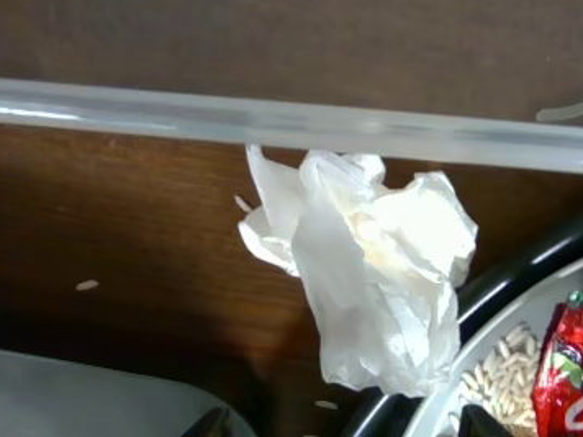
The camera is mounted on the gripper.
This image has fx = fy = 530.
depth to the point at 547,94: 14.9 centimeters
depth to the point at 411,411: 14.1 centimeters
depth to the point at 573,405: 12.2 centimeters
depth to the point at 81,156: 16.9 centimeters
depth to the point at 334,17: 15.6 centimeters
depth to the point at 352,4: 15.5 centimeters
